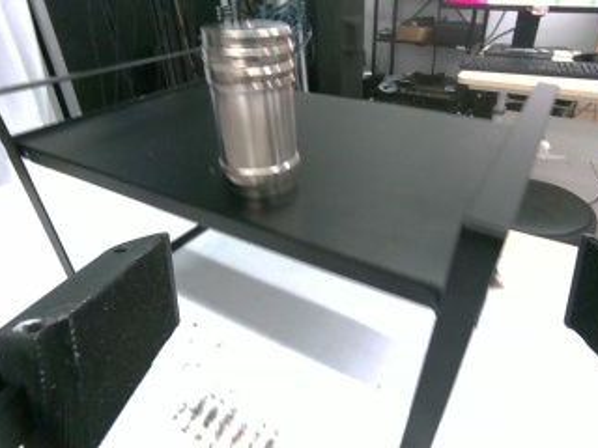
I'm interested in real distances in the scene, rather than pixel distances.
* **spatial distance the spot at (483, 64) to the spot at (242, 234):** 1.26 metres
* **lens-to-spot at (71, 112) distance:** 1.82 metres
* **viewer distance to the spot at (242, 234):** 0.20 metres
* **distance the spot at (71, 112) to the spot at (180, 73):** 0.71 metres
